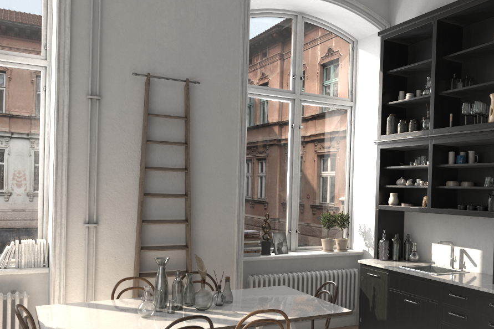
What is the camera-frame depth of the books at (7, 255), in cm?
448.9
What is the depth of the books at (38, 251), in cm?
463.1
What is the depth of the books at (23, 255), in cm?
454.0
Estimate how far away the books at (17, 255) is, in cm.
454.4
